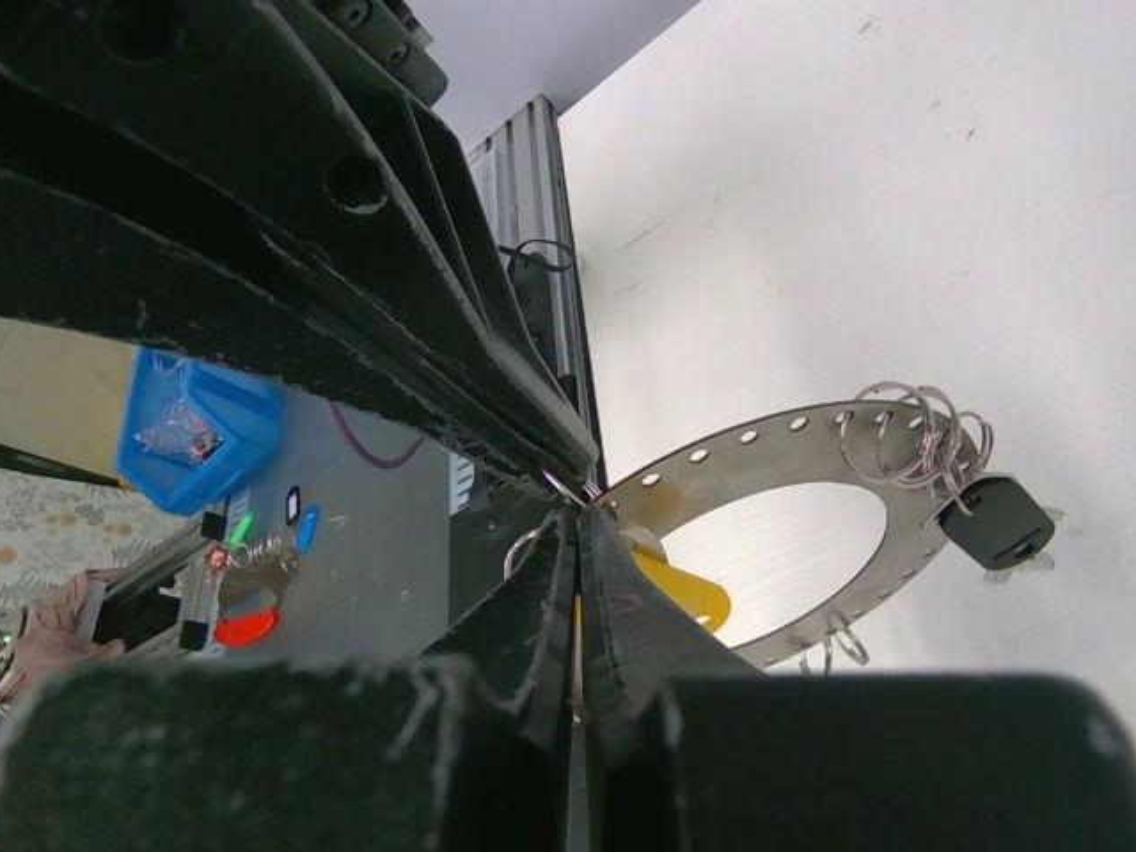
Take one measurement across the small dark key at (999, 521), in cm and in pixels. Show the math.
Actual size ~ 2.1 cm
Edge pixels: (968, 553), (1028, 493)
Size in the image = sqrt((1028 - 968)**2 + (553 - 493)**2) = 85 px
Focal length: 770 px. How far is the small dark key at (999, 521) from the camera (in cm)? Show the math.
Distance from the camera = focal length * actual size / size in the image = 770 * 2.1 / 85 = 19.0 cm
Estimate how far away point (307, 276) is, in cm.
11.2
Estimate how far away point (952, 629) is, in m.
0.331
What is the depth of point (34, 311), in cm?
9.2
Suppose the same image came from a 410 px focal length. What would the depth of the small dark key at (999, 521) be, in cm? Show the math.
Distance from the camera = focal length * actual size / size in the image = 410 * 2.1 / 85 = 10.1 cm
